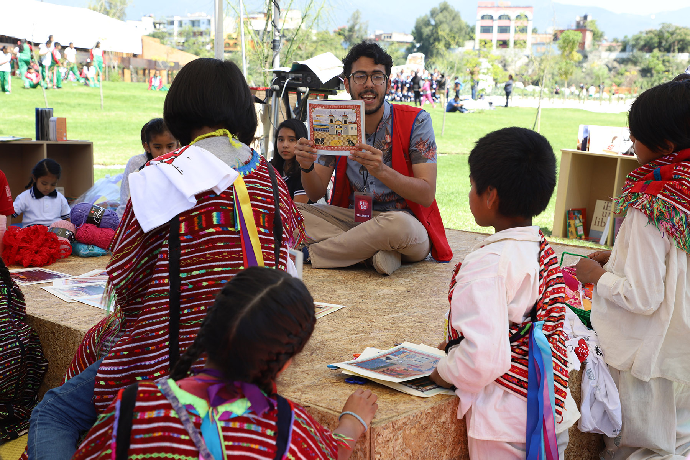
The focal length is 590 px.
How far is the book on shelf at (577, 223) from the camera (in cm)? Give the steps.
Endpoints: (576, 208), (576, 238)
True size ≈ 33.2 cm
Apparent size = 238 - 208 = 30 px
Distance from the camera = focal length × true size / apparent size = 590 × 33.2 / 30 = 652.9 cm
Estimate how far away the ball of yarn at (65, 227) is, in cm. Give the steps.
Endpoints: (51, 223), (73, 238)
True size ≈ 20.3 cm
Apparent size = √((73 - 51)² + (238 - 223)²) = 27 px
Distance from the camera = focal length × true size / apparent size = 590 × 20.3 / 27 = 443.6 cm
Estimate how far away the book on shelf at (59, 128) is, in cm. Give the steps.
Endpoints: (57, 117), (57, 141)
True size ≈ 25.3 cm
Apparent size = 141 - 117 = 24 px
Distance from the camera = focal length × true size / apparent size = 590 × 25.3 / 24 = 622.0 cm
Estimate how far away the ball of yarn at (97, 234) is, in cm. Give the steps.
Endpoints: (76, 230), (111, 239)
True size ≈ 26.4 cm
Apparent size = √((111 - 76)² + (239 - 230)²) = 36 px
Distance from the camera = focal length × true size / apparent size = 590 × 26.4 / 36 = 432.7 cm
